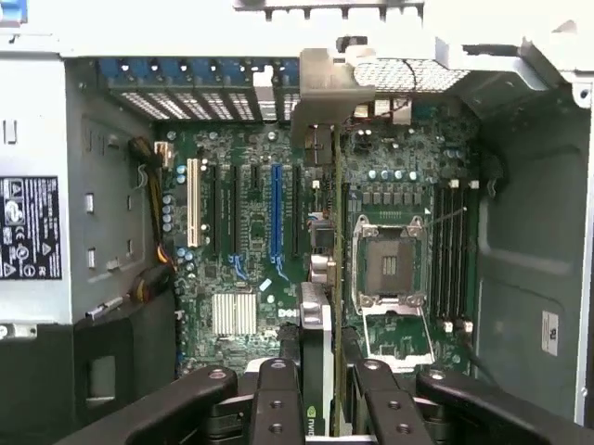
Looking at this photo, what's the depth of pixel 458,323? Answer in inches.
approximately 14.2 inches
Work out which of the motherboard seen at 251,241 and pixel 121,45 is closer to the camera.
pixel 121,45
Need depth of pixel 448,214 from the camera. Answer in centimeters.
approximately 37.2 centimeters
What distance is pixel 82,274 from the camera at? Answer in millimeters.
approximately 240 millimeters
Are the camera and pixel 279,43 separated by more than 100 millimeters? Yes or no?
yes
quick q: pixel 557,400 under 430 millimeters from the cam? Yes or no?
yes
